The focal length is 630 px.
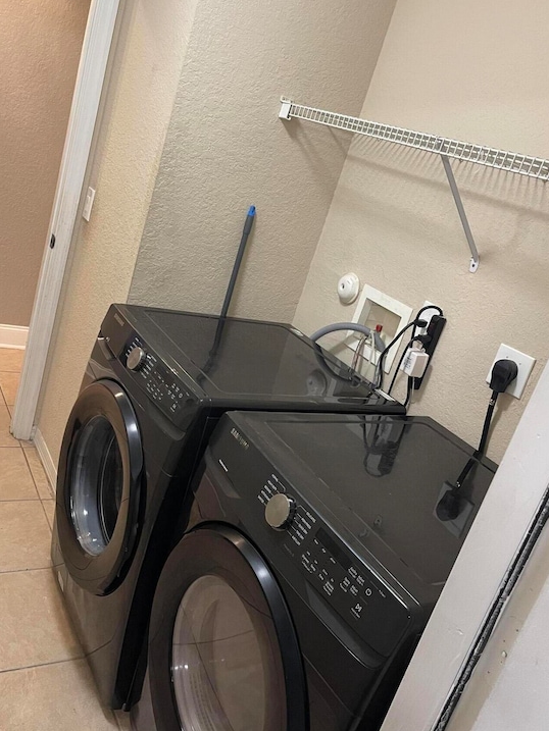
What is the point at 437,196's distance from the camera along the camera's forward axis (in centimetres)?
160

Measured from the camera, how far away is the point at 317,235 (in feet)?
6.73

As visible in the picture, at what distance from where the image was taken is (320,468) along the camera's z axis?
1.14m

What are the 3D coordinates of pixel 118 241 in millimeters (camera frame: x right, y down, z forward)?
(-480, -384, 1933)

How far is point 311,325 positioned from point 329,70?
2.54 ft

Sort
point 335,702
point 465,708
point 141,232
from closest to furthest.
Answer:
point 465,708, point 335,702, point 141,232

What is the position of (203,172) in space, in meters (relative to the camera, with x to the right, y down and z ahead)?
(-0.21, -0.56, 1.82)

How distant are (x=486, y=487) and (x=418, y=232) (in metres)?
0.71

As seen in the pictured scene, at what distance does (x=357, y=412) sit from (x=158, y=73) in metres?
1.12

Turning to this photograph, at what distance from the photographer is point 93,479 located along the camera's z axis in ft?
5.57

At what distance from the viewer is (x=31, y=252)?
3.21 meters

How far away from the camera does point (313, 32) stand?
1.79 metres

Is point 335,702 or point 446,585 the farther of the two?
point 335,702

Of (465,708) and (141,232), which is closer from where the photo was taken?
(465,708)

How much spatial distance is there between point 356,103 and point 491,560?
67.0 inches

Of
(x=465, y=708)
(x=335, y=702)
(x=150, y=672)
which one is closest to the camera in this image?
(x=465, y=708)

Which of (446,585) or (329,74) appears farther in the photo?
(329,74)

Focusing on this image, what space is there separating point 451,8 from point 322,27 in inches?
14.7

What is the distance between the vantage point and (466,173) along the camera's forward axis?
152 cm

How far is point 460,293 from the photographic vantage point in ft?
5.00

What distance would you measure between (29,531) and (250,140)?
143cm

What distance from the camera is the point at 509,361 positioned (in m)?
1.38

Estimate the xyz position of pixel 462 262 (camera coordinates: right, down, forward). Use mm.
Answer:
(457, -250, 1519)
